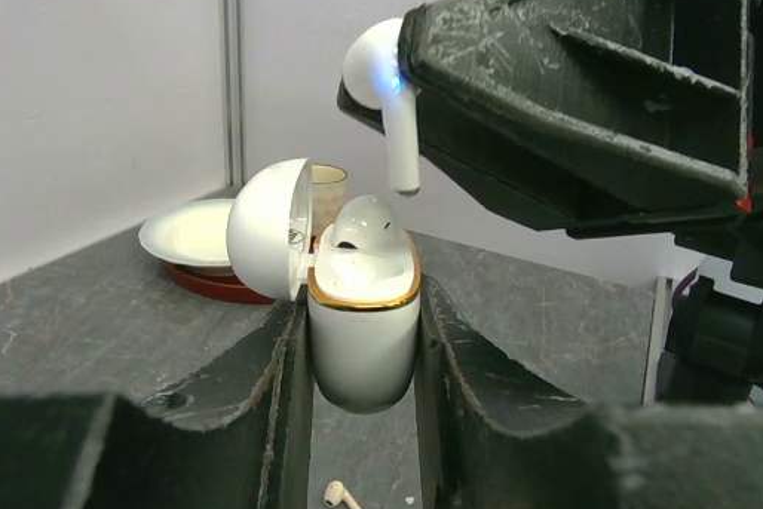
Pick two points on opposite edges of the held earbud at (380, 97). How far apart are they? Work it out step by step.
True size ≈ 3.0 cm
Edges: (368, 30), (397, 192)
Size in pixels = √((397 - 368)² + (192 - 30)²) = 165 px
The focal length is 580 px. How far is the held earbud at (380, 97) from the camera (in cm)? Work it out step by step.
Depth = focal length · true size / size in pixels = 580 · 3.0 / 165 = 10.5 cm
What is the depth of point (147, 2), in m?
0.830
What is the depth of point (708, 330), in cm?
46.1
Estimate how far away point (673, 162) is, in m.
0.116
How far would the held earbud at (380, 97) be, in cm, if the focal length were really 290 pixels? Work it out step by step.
Depth = focal length · true size / size in pixels = 290 · 3.0 / 165 = 5.3 cm
